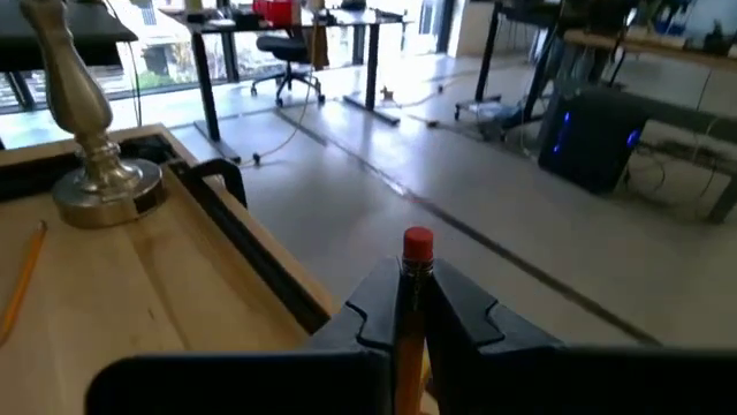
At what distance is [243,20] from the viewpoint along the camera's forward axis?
2.068 metres

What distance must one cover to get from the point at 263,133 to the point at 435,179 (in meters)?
1.322

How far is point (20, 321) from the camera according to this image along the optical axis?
1.123 feet

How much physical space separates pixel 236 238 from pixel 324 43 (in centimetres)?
294.1

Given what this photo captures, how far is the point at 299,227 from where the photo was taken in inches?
73.11

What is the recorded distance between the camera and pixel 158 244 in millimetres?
443

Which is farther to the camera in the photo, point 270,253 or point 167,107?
point 167,107

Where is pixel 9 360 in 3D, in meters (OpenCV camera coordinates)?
(-0.307, 0.127, 0.311)

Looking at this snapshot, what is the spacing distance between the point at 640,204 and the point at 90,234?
8.810 ft

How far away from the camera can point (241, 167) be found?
230.7cm

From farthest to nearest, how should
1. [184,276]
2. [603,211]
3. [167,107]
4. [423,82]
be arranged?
[423,82], [167,107], [603,211], [184,276]

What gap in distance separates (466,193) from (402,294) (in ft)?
7.317

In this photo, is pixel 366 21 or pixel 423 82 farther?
pixel 423 82

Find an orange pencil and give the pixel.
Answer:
[411, 302]

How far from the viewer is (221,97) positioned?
329.7cm

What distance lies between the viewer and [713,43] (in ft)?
6.497

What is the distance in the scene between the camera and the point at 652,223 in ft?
6.920

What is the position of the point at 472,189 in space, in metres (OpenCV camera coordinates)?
(0.587, -0.112, 2.277)
